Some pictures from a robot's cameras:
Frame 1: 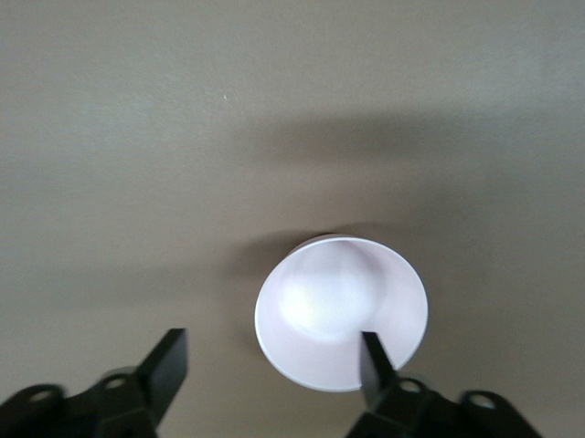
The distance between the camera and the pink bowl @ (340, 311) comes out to 11in.
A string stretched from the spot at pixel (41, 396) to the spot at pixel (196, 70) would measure 8in.
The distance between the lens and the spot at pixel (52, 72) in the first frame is 9in.
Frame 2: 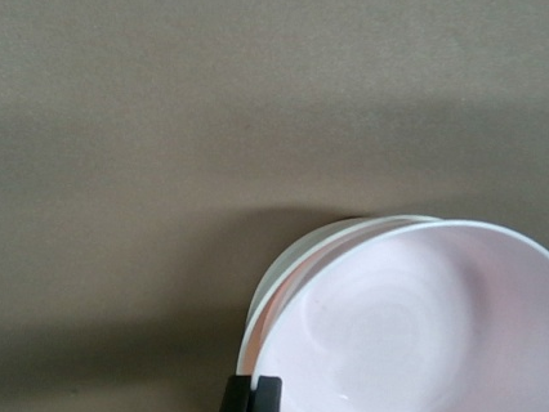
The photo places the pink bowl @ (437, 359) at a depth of 8in.
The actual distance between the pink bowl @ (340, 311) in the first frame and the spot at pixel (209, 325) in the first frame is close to 4in.
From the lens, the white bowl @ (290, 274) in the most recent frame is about 7in away.
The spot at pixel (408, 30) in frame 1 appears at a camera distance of 9in.
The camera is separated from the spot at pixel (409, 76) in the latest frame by 8in.
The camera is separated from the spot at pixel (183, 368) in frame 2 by 8in.
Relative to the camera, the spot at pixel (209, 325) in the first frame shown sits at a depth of 11in.
